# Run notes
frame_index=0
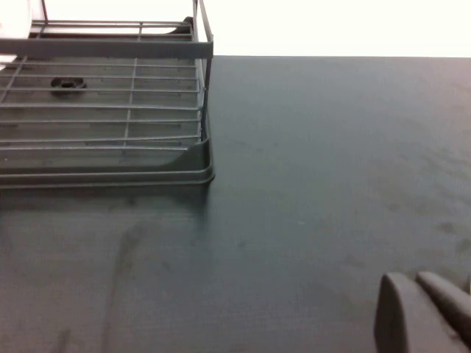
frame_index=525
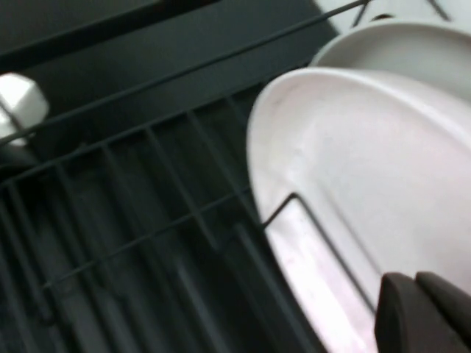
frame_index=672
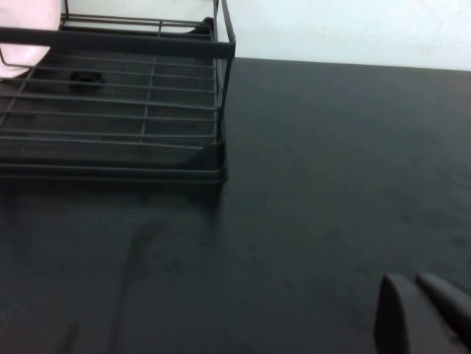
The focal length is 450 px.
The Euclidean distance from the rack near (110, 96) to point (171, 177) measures 0.149 m.
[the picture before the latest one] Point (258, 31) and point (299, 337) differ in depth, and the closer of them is point (299, 337).
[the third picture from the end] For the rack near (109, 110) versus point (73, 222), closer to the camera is point (73, 222).
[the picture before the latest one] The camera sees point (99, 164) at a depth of 0.284 m.
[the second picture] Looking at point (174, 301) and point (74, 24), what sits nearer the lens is point (174, 301).
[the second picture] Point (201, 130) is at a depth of 0.297 m.
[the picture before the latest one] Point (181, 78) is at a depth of 0.312 m.
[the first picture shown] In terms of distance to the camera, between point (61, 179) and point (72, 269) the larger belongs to point (61, 179).
